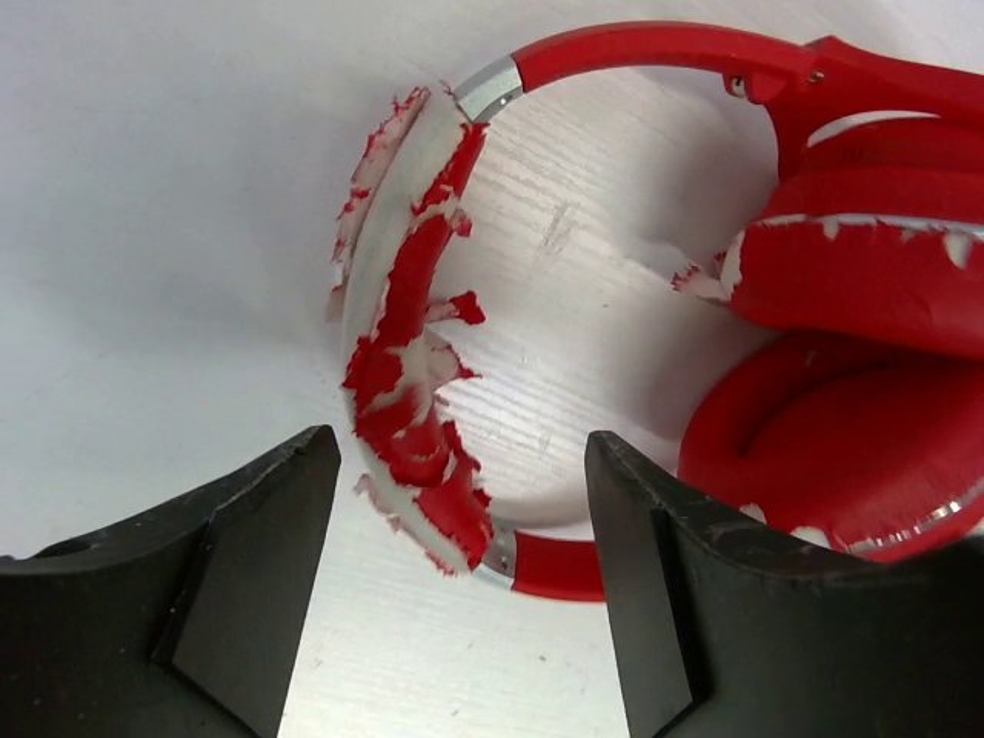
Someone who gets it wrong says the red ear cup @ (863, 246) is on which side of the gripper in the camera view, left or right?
left
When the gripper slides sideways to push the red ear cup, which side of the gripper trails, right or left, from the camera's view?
left
